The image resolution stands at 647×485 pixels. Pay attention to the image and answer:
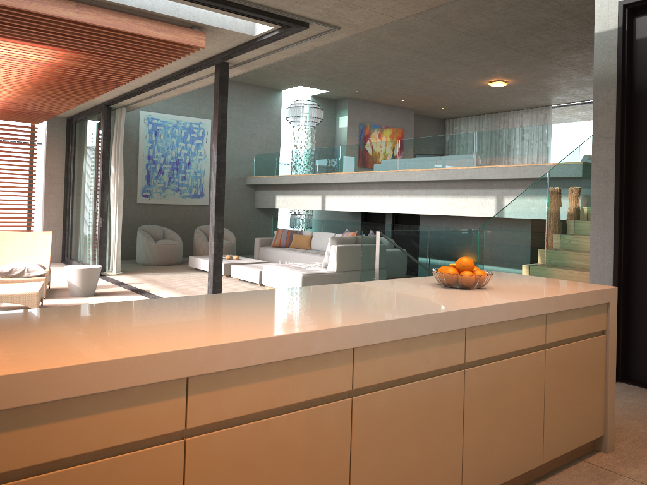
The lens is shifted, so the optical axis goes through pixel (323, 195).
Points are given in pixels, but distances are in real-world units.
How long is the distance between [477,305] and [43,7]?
4025 mm

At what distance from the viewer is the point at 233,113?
13.8 m

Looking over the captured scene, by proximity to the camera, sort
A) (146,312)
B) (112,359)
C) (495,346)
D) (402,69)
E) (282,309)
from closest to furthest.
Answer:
(112,359), (146,312), (282,309), (495,346), (402,69)

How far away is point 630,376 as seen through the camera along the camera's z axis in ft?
14.3

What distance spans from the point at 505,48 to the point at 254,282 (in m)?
6.23

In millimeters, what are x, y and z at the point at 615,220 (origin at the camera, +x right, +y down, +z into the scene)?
(2281, 196, 4357)

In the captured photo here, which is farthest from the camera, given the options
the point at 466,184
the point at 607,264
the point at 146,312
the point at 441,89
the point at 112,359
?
the point at 441,89

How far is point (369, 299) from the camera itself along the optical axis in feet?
7.97

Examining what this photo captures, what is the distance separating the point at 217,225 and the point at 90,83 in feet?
8.35

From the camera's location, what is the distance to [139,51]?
5.45 metres

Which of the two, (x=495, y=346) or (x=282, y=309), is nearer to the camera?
(x=282, y=309)

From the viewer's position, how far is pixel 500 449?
246 centimetres

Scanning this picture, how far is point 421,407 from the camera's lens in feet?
7.03

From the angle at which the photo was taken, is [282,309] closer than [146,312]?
No

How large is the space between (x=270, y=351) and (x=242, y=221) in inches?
489

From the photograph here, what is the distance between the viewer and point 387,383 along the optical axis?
2062 millimetres

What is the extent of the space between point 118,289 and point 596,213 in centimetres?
653

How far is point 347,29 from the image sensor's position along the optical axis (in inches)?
205

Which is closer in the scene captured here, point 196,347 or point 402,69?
point 196,347

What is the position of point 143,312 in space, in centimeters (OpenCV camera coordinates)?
(-65, 42, 201)

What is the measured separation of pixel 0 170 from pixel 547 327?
56.8ft

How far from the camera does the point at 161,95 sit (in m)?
8.74

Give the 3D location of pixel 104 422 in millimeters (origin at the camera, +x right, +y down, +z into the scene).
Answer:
(-555, 576, 1416)
